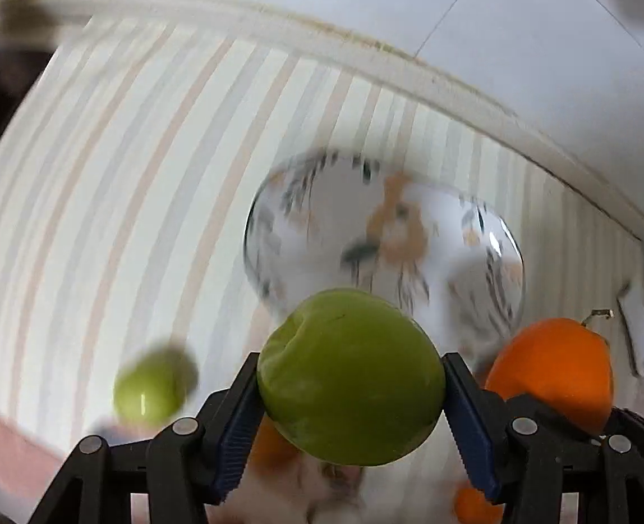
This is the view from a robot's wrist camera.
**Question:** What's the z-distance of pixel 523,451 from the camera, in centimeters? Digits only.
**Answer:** 5.8

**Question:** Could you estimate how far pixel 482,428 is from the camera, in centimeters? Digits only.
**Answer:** 6.9

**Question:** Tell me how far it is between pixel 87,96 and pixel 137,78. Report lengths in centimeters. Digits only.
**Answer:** 5.9

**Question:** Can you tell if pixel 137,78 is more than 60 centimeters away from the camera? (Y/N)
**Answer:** N

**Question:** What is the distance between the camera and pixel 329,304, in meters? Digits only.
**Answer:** 0.102

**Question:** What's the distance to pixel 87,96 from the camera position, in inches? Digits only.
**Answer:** 10.7

